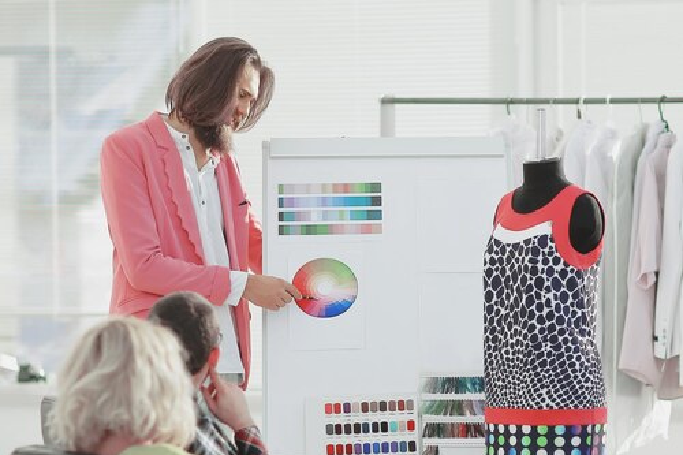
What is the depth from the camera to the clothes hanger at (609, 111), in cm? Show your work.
Edge pixels: (609, 95), (609, 127)
Physical size across the view ≈ 12.3 cm
Apparent size = 127 − 95 = 32 px
Focal length ≈ 2000 px
Distance = focal length × physical size ÷ apparent size = 2000 × 12.3 ÷ 32 = 768.8 cm
